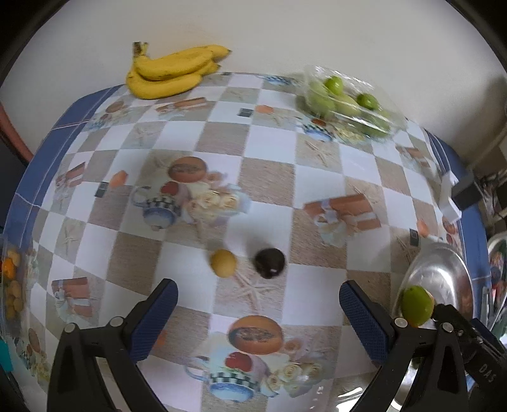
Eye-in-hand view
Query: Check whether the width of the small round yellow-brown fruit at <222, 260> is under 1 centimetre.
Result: No
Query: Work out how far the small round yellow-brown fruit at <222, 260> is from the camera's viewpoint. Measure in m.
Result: It's roughly 0.168 metres from the lens.
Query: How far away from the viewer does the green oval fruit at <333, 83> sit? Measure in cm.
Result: About 27.2 centimetres from the camera.
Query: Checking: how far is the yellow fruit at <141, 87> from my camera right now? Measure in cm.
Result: Maybe 26.2 centimetres.
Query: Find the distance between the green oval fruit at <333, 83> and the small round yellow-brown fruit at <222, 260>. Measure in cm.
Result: Best guess: 35.3 centimetres.
